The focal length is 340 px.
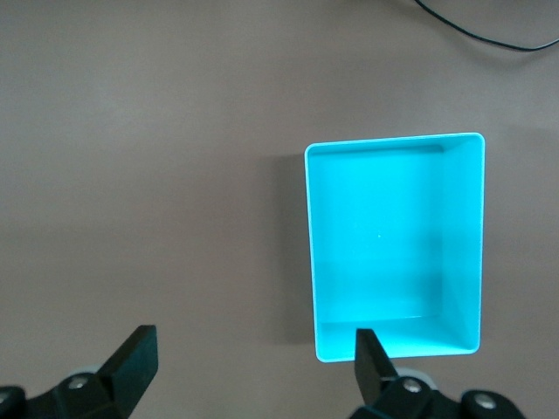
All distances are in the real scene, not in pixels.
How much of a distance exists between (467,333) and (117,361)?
545mm

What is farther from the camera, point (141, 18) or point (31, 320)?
point (31, 320)

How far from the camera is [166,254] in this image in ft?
1.928

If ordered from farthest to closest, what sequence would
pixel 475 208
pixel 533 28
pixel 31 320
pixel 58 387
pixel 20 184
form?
pixel 31 320 > pixel 20 184 > pixel 533 28 > pixel 475 208 > pixel 58 387

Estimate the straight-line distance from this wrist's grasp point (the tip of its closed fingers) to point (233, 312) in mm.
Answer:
461

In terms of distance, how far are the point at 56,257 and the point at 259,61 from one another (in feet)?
1.598

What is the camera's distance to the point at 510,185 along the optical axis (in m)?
0.560

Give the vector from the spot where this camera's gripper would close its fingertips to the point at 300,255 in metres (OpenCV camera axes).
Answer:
(0.042, 0.017, 0.420)

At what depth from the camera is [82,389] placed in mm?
102

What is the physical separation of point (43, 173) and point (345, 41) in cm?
54.7

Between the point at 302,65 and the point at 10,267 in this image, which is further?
the point at 10,267

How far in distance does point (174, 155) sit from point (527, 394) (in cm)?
76.3

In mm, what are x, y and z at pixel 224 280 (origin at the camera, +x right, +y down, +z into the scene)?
(-101, 123, 593)

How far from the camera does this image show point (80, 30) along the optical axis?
0.534 meters

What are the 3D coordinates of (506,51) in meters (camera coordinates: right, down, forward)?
(0.355, -0.253, 0.529)

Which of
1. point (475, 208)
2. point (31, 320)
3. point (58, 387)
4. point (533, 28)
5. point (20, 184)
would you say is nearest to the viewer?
point (58, 387)

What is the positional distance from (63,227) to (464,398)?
0.651 metres

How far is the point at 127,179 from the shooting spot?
1.866ft

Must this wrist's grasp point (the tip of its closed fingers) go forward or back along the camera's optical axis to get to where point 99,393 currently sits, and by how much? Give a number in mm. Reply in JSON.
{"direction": "back", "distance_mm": 61}

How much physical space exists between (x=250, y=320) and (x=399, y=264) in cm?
28.1

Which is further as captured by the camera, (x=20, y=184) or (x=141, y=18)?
(x=20, y=184)

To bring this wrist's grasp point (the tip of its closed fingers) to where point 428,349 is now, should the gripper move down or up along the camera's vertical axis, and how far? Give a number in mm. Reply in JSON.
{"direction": "down", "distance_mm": 150}

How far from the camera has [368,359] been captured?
125 millimetres

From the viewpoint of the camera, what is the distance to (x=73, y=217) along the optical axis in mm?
580

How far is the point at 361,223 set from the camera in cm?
57.2

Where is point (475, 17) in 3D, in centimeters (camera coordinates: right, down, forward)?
(30.3, -30.3, 52.2)

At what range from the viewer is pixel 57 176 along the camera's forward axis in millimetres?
570
